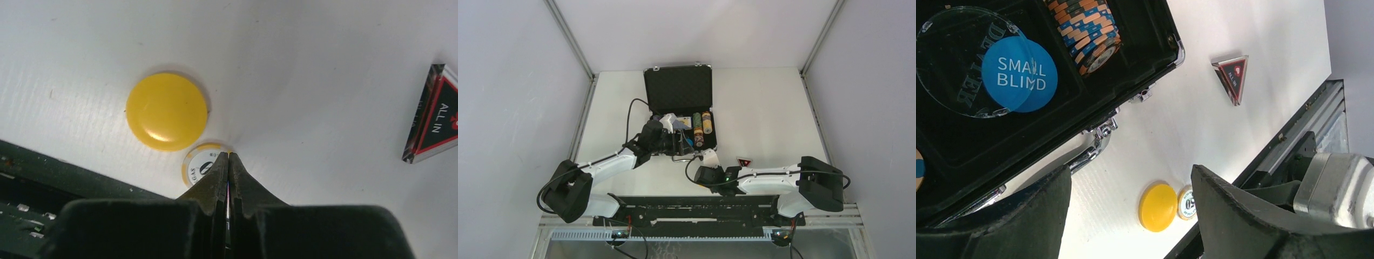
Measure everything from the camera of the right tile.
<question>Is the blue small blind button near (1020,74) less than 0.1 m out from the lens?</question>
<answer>Nope.</answer>
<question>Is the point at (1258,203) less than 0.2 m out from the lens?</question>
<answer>Yep.</answer>
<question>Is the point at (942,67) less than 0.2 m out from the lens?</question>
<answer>Yep.</answer>
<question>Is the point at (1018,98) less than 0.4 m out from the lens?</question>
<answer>Yep.</answer>
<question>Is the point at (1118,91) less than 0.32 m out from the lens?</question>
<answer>Yep.</answer>
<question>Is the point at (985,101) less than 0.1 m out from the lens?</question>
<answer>Nope.</answer>
